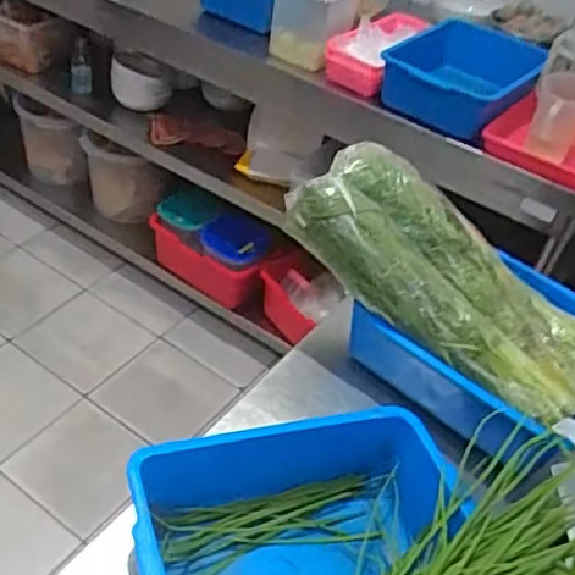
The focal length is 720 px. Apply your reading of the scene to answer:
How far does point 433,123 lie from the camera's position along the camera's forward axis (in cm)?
142.5

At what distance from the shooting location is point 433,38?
1.548 meters

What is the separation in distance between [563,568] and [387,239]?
1.215 ft

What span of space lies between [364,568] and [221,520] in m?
0.147

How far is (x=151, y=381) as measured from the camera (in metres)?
1.980

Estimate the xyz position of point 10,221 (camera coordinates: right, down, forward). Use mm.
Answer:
(-913, -219, 2324)

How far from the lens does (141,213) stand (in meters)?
2.099

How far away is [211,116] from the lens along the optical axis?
1918 millimetres

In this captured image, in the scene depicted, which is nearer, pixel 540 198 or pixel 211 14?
pixel 540 198

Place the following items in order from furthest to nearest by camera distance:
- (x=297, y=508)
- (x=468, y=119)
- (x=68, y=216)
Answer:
(x=68, y=216)
(x=468, y=119)
(x=297, y=508)

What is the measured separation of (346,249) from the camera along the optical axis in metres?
0.826

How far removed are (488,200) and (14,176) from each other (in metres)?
1.597

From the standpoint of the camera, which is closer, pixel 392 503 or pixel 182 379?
pixel 392 503

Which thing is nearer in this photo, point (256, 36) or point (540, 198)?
point (540, 198)

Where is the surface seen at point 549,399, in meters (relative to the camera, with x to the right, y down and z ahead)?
(0.275, 0.120, 0.798)

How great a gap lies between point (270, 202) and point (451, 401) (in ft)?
3.528

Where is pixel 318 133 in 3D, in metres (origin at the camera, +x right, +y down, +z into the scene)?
(0.068, -0.361, 1.769)

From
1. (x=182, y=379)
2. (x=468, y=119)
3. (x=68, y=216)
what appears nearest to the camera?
(x=468, y=119)

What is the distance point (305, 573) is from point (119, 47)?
1.589 metres

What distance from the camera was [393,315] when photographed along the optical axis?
0.826m

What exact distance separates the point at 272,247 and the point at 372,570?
4.073 feet

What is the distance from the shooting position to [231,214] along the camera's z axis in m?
1.902

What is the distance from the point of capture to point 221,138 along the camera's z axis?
187.3cm
